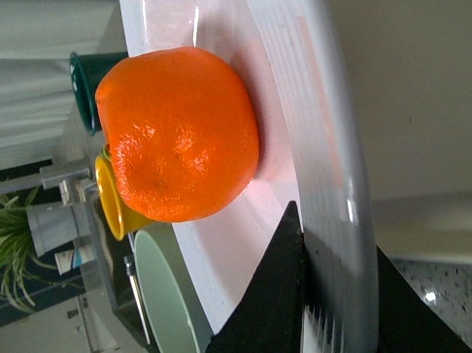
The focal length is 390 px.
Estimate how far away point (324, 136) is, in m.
0.062
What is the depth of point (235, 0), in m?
0.154
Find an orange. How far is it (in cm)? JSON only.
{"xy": [177, 111], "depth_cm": 13.4}
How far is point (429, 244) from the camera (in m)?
0.139
